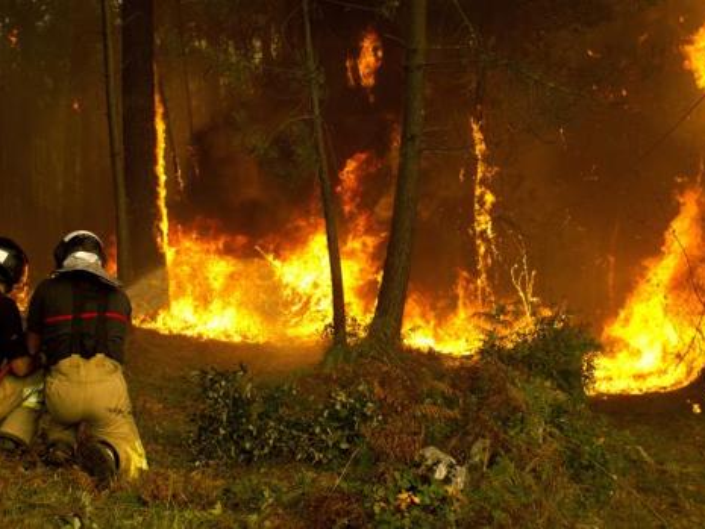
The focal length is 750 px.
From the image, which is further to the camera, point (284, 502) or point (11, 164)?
point (11, 164)

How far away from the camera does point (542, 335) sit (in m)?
10.3

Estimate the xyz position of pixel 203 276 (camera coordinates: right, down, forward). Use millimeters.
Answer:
(-3932, 321, 19906)

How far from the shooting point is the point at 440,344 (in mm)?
18018

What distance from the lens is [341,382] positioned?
7753 mm

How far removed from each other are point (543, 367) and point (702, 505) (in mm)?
2458

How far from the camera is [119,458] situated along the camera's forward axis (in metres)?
5.85

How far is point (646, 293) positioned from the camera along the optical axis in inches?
694

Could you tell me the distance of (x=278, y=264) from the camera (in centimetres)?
1961

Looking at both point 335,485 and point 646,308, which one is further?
point 646,308

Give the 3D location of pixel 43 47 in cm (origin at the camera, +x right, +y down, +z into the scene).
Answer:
(-1564, -1096, 3797)

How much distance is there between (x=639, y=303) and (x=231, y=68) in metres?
10.7

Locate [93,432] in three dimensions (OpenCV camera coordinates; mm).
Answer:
(-2050, 1331, 5941)

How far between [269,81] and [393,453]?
16.3m

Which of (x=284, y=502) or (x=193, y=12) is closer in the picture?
(x=284, y=502)

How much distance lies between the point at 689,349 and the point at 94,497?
13.7 m

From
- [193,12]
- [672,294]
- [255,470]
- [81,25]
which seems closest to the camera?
[255,470]

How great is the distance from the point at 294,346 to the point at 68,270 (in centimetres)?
1032

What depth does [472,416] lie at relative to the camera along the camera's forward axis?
7318 millimetres

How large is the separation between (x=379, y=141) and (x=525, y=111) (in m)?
3.72

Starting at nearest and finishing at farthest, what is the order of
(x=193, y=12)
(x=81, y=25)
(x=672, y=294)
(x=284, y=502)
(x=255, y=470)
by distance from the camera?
1. (x=284, y=502)
2. (x=255, y=470)
3. (x=672, y=294)
4. (x=193, y=12)
5. (x=81, y=25)

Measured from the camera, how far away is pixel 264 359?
573 inches

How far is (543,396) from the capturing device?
8.04 metres
